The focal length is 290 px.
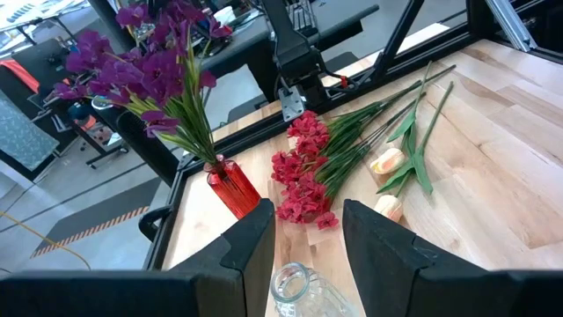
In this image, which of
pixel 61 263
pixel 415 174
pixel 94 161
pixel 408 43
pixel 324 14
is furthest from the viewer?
pixel 94 161

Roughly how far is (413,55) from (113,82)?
1.937ft

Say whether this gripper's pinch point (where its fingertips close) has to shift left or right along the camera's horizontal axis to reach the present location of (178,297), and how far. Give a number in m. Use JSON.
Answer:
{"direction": "left", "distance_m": 0.023}

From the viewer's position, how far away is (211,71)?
884 millimetres

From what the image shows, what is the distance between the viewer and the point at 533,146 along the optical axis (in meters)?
0.354

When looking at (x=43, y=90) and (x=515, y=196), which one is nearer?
(x=515, y=196)

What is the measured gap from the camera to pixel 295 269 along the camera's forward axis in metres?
0.247

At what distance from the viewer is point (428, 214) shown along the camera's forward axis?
350 mm

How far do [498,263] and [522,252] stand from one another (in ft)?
0.084

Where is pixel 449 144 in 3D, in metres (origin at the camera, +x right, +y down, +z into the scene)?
(0.243, -0.024, 0.415)

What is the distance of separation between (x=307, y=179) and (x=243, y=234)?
36.4 centimetres

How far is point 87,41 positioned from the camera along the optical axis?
0.992 ft

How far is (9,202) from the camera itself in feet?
14.261

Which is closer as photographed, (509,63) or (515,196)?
(515,196)

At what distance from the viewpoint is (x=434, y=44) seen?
61.1 cm

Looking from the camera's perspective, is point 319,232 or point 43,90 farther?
point 43,90

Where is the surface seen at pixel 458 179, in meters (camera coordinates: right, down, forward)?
(0.227, 0.023, 0.367)

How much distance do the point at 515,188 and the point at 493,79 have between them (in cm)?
24.1

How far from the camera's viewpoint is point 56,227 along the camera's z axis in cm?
297.3

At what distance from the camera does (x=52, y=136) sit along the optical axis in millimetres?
4772

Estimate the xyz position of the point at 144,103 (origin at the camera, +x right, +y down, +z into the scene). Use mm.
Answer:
(-154, -64, 313)

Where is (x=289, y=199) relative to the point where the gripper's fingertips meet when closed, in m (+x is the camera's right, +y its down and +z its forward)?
(-0.001, 0.038, 0.315)

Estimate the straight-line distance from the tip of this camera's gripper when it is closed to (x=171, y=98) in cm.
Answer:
26.9

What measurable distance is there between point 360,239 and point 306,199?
1.048 ft

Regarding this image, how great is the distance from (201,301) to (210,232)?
50.1 centimetres

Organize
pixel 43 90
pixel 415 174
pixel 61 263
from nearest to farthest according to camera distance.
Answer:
pixel 415 174, pixel 61 263, pixel 43 90

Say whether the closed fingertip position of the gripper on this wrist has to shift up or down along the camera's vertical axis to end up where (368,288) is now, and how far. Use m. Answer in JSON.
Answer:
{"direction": "down", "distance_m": 0.018}
